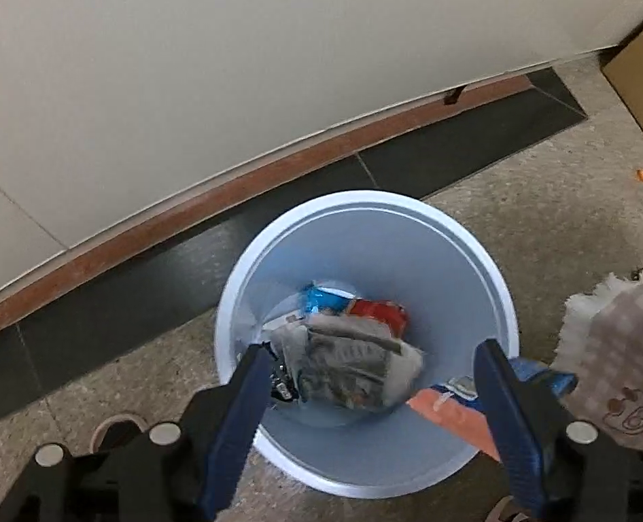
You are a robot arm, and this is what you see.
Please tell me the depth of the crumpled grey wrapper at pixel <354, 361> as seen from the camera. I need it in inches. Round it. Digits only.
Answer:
19
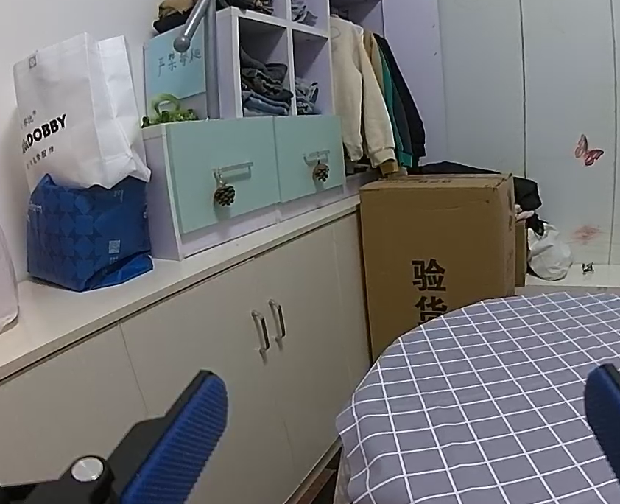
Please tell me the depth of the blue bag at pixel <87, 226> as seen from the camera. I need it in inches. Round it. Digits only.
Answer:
31
